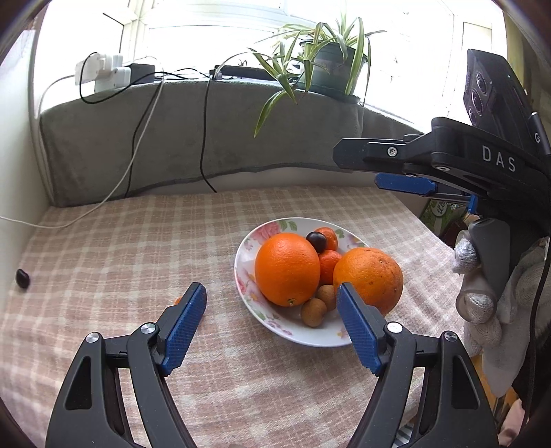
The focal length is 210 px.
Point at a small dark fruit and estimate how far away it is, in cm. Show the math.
Position in the image: (316, 238)
Edge pixels: (311, 232), (325, 249)
Size in the image = sqrt((325 - 311)^2 + (249 - 232)^2) = 22 px
True size: about 2.5 cm
Distance from the camera = focal length * true size / size in the image = 210 * 2.5 / 22 = 23.9 cm
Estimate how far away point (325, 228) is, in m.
0.259
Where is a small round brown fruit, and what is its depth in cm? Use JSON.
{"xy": [312, 312], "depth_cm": 18.1}
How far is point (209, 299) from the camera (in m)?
0.210
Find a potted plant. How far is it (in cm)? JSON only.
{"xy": [331, 56], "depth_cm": 28.8}
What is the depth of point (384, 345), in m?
0.064
